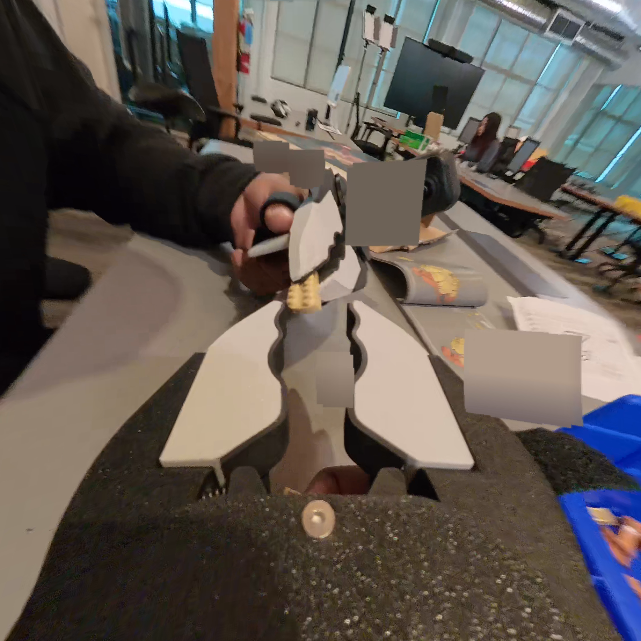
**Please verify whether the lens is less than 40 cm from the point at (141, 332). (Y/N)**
Y

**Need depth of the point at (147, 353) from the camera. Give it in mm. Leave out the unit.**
207

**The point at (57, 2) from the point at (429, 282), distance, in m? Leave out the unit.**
3.782

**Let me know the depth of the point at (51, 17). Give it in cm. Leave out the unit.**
214.3

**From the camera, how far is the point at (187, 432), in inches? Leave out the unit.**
2.6

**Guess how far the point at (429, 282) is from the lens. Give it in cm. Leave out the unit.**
33.9

